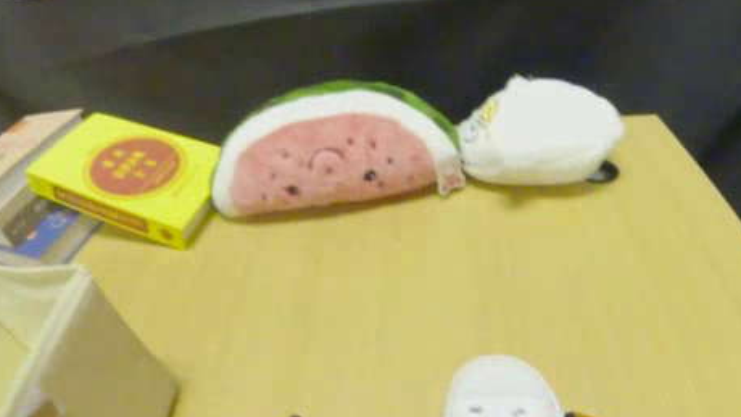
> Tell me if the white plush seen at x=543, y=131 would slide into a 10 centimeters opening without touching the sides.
no
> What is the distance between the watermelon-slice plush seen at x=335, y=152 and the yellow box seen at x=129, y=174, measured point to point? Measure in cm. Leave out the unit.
28.4
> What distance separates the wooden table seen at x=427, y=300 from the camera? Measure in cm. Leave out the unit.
46.3
